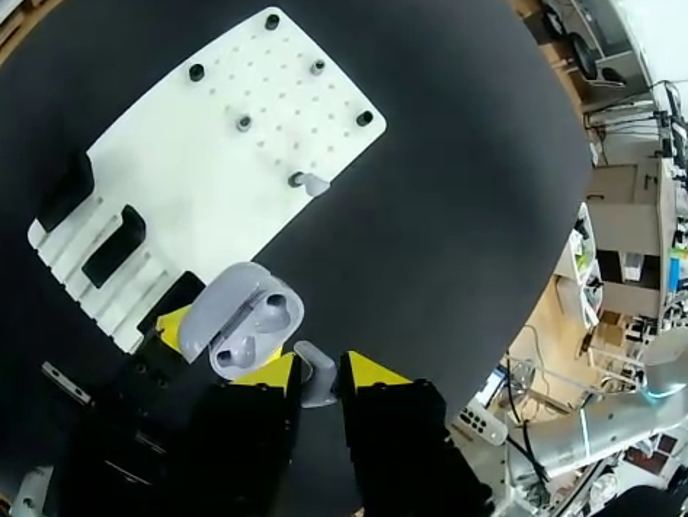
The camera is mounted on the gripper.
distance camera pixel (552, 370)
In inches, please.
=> Depth: 63.7 in.
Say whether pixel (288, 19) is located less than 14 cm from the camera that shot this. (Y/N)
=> N
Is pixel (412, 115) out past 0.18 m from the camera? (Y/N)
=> Y
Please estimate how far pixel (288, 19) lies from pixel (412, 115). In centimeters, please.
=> The distance is about 14.8 cm.
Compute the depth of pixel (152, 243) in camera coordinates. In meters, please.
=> It's about 0.196 m away.
